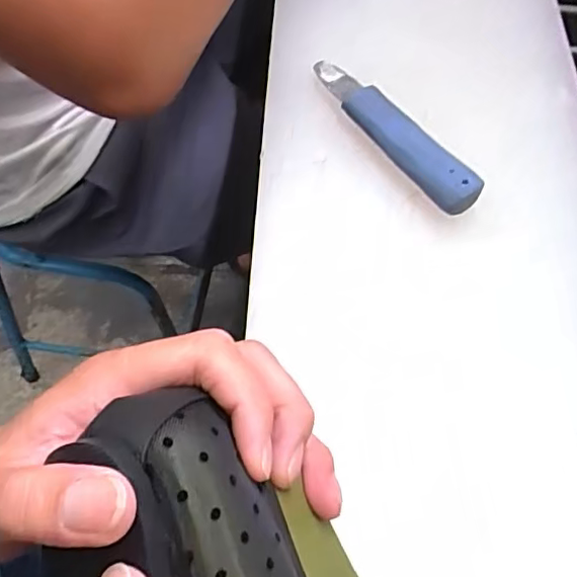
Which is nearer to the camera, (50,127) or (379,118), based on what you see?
(379,118)

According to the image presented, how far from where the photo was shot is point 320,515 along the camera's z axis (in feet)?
0.805

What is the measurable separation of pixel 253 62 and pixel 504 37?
36.0cm

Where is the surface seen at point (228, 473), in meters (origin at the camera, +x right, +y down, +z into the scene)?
(-0.020, 0.063, 0.203)

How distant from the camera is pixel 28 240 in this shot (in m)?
0.598

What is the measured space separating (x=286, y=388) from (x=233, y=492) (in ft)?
0.181

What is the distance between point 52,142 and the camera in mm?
530

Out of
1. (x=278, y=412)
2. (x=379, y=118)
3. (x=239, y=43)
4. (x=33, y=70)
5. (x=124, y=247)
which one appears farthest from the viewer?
(x=239, y=43)

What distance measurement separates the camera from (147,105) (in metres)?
0.379

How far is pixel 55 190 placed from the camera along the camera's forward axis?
564mm

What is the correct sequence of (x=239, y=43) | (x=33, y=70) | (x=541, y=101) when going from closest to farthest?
(x=33, y=70) → (x=541, y=101) → (x=239, y=43)

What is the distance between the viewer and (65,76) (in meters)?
0.350

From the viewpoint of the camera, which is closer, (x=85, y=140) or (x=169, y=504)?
(x=169, y=504)

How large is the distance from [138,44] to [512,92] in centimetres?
33.7

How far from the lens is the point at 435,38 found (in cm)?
51.9

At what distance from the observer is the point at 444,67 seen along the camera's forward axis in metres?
0.525

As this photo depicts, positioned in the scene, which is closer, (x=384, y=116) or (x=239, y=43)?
(x=384, y=116)

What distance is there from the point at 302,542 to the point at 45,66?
0.292 metres

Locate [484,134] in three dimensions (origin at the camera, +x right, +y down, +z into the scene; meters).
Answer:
(0.176, -0.139, 0.537)

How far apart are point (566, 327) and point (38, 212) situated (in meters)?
0.529

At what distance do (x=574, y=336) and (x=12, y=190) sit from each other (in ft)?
1.831

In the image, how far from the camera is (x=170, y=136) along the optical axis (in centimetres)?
60.7

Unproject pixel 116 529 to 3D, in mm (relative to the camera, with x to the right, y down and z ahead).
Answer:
(-50, 70, 174)
